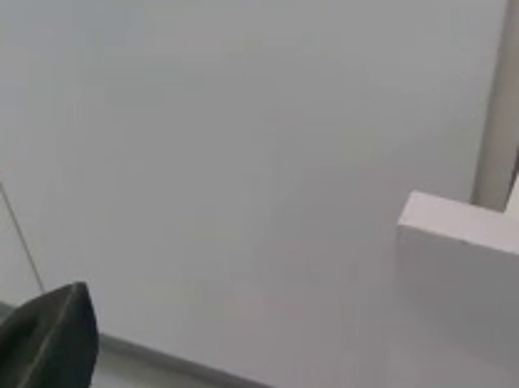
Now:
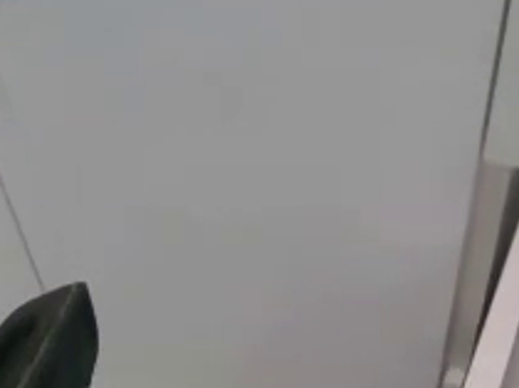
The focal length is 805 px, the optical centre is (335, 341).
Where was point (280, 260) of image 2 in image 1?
[270, 115]
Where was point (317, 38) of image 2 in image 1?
out of view
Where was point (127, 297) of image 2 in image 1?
[93, 183]
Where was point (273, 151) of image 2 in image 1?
out of view
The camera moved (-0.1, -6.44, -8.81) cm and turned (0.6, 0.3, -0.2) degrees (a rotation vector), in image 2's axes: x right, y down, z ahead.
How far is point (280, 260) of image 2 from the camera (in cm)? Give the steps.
In image 1: (270, 115)
Lens distortion: small
Without the rotation = (270, 115) rotated by (-0.6, -0.3, 0.2) degrees = (267, 124)
Disparity in y = 124 - 260 = -136 px
Pixels from centre = 124 - 341 = -217 px
Depth = (focal length * move down - pixels from centre * move ahead) / disparity = (805 * (-6.44) - (-217) * (-8.81)) / (-136) = (-5184.2 - 1911.77) / (-136) = -7095.97 / (-136) = 52.2 cm
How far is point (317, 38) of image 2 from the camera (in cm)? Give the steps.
In image 1: out of view, so can't triangulate
Depth ≈ 39.0 cm
